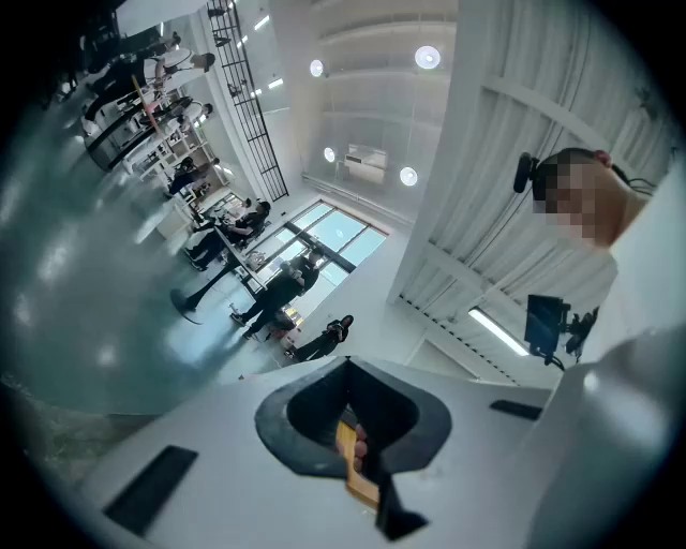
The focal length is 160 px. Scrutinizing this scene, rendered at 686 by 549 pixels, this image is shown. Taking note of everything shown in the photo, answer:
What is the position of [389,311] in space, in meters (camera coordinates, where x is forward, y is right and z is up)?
(3.455, 0.976, -0.773)

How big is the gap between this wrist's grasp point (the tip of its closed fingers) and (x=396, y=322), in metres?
3.56

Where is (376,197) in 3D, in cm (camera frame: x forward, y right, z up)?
(431.0, 89.7, 224.9)

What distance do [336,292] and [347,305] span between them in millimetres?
395

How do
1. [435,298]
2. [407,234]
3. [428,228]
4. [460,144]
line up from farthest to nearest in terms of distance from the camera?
1. [407,234]
2. [435,298]
3. [428,228]
4. [460,144]

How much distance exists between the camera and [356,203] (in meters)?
4.68

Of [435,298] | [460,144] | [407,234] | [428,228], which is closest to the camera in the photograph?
[460,144]

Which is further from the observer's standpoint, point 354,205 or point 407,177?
point 354,205

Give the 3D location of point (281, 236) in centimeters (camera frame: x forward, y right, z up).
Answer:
(452.0, -188.5, 118.4)

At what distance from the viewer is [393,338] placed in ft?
10.55

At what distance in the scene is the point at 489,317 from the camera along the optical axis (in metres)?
1.83

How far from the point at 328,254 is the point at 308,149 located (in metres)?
3.21

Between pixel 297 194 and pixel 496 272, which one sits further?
pixel 297 194

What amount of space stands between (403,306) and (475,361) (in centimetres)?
224.1

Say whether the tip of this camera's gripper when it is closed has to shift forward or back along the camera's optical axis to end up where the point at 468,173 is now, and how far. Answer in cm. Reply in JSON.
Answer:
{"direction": "forward", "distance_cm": 103.5}

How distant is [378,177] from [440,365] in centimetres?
478.7

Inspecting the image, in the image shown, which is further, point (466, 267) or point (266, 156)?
point (266, 156)

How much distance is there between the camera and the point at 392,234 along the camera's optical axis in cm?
426.5

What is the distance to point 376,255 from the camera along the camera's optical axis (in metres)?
4.01

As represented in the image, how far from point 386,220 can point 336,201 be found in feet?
5.61

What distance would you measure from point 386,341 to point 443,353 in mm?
1378

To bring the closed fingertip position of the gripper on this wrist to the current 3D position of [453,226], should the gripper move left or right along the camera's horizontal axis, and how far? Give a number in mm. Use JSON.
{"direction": "right", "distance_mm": 1327}

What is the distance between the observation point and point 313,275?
217.7cm

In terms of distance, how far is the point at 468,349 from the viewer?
304.2cm

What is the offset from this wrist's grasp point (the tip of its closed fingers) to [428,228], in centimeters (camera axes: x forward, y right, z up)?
(150.3, 89.3, 57.2)

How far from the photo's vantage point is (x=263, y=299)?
77.98 inches

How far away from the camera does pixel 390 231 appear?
14.158ft
